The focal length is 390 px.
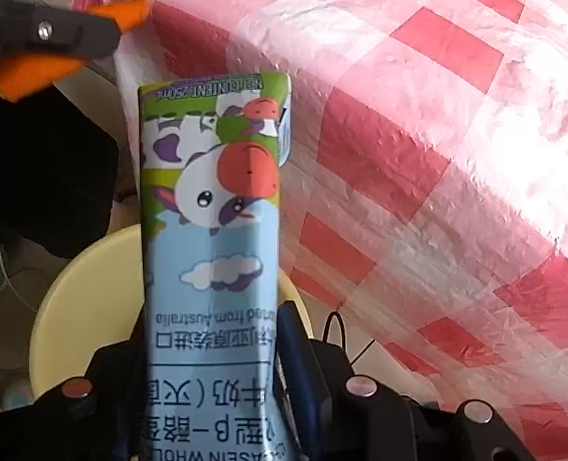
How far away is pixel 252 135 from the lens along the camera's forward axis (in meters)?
0.087

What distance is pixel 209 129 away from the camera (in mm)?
87

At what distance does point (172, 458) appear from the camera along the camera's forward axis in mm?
70

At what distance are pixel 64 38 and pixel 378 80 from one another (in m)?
0.121

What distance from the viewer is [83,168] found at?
319 mm

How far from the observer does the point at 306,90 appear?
0.156 m

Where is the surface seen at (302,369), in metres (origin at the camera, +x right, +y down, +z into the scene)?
(0.005, 0.031, 0.083)

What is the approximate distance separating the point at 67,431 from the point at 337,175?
155 mm

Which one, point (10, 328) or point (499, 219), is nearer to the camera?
point (499, 219)

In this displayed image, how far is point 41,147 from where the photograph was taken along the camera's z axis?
255 millimetres

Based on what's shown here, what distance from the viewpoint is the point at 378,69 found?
153mm

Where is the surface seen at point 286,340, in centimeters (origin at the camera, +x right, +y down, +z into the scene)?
(0.1, 2.6, 9.2)

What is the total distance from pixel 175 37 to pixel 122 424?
18.1cm

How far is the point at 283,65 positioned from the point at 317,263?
156 millimetres

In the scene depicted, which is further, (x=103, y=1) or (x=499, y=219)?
(x=103, y=1)

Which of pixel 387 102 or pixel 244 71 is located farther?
pixel 244 71

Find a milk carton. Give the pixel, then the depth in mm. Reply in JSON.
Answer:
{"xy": [212, 274], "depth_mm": 81}

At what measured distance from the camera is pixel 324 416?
0.239 ft
